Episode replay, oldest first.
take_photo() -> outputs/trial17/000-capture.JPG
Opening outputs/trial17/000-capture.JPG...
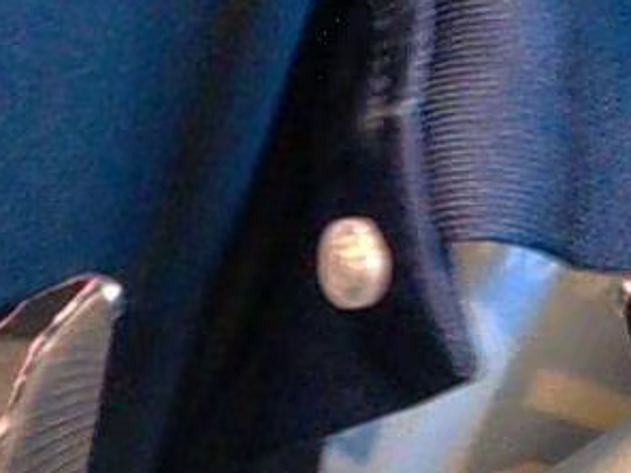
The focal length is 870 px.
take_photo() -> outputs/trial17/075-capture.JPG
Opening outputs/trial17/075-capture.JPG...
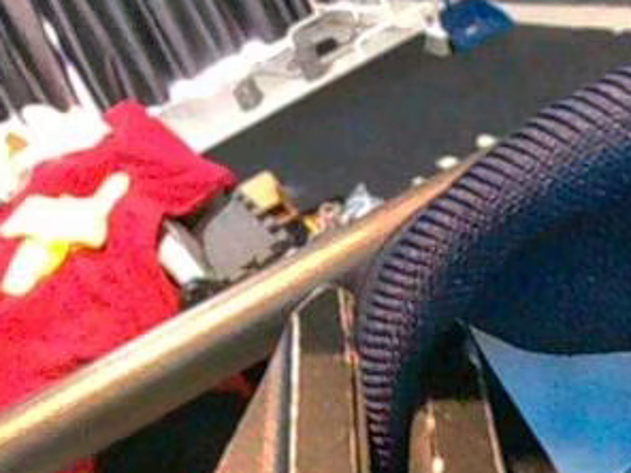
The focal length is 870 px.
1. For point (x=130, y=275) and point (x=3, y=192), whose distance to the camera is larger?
Point (x=3, y=192).
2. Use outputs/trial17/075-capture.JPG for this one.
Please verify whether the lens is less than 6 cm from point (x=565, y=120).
Nope.
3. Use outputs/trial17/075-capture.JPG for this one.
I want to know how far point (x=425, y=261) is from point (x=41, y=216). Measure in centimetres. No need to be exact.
133 cm.
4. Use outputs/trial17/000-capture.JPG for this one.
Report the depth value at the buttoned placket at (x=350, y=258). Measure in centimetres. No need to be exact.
10 cm.
